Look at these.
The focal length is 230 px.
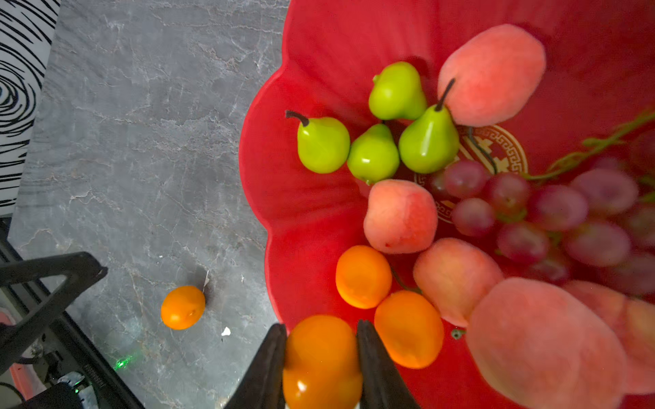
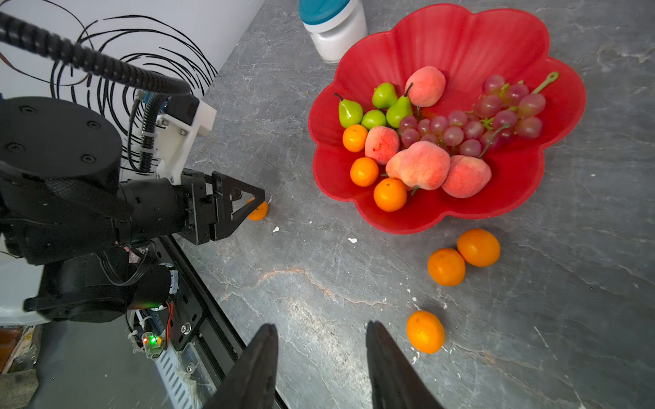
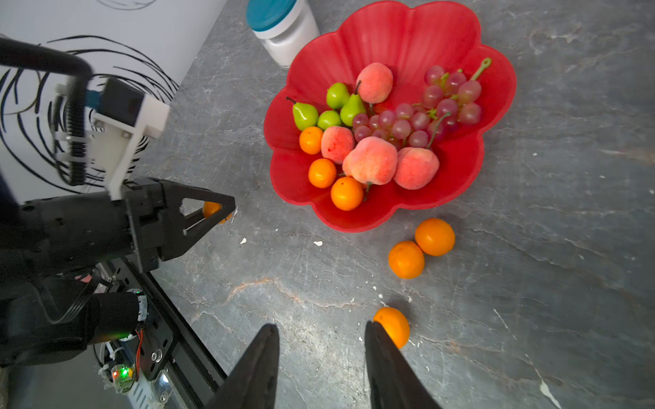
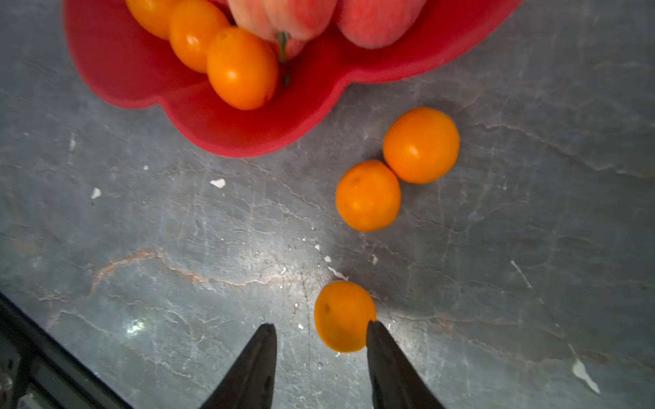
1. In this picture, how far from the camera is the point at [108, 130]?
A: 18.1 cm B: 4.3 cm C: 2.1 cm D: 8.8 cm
A
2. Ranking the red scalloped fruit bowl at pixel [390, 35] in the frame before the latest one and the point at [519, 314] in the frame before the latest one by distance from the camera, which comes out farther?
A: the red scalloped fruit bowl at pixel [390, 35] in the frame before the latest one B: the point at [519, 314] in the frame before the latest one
A
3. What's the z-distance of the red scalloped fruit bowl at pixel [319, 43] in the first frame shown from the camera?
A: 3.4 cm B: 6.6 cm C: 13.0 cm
C
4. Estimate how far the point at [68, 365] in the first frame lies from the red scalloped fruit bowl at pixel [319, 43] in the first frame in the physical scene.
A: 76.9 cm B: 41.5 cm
B
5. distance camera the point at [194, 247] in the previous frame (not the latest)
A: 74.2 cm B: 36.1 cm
B
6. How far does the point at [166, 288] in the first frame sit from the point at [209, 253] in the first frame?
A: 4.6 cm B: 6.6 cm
B
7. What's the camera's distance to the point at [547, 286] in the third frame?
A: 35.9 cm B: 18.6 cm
B
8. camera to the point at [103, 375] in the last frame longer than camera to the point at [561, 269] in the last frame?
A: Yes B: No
A
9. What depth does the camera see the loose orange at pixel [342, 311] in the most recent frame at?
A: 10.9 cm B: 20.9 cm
A
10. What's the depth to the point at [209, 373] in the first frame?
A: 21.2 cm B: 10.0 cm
A
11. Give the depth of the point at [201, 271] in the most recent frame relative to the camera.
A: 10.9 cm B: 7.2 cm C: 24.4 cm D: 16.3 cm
D
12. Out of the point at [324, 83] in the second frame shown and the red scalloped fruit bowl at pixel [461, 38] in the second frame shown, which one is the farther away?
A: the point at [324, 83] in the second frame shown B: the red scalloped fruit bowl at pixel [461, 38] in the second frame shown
A
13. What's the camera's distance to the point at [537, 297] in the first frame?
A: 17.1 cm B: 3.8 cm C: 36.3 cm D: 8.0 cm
D
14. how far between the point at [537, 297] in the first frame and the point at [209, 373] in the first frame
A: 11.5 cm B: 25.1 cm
B
